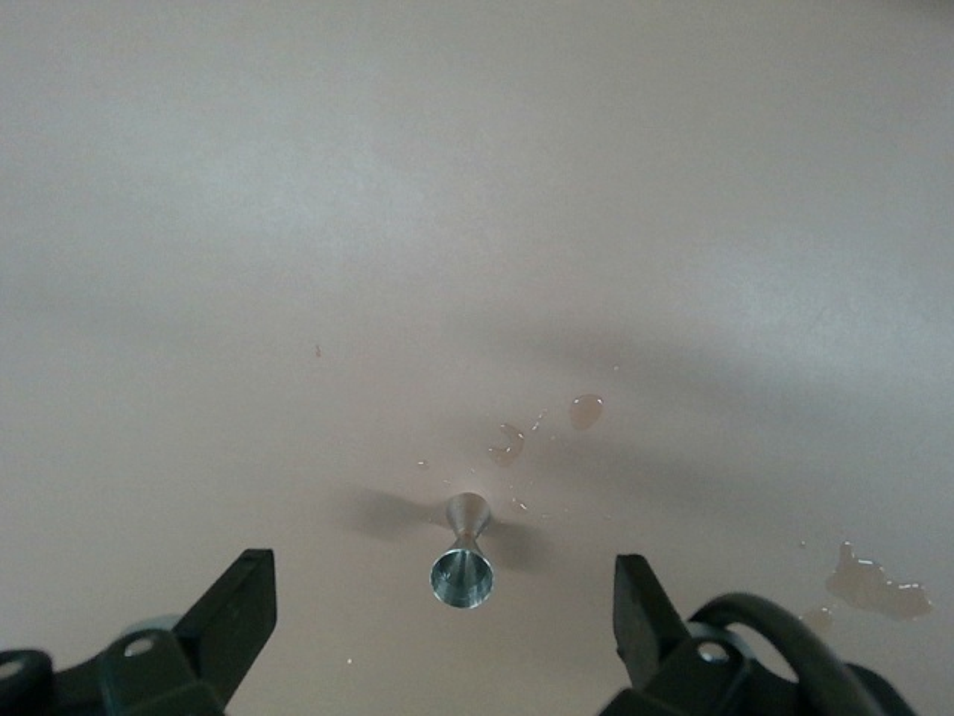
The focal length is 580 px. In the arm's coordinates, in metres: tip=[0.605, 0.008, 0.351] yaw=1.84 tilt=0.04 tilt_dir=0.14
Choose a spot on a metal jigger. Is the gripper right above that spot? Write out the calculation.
Metal jigger: at (462, 573)
Where the gripper would land: (472, 383)
Offset right in the image ≈ -0.008 m
Offset up in the image ≈ -0.130 m
Image right, in the arm's axes = (cos(yaw), sin(yaw)) = (cos(1.84), sin(1.84)) = (-0.266, 0.964)
Image up, in the arm's axes = (-sin(yaw), cos(yaw)) = (-0.964, -0.266)
Move = offset right · image right + offset up · image up = -0.008 · (-0.266, 0.964) + (-0.130) · (-0.964, -0.266) = (0.127, 0.027) m
Goal = tip + move = (0.605, 0.008) + (0.127, 0.027) = (0.732, 0.035) m
Length of the move = √(0.127² + 0.027²) = 0.130 m
Lined up (within 0.02 m)? 0.130 ≥ 0.02, so no
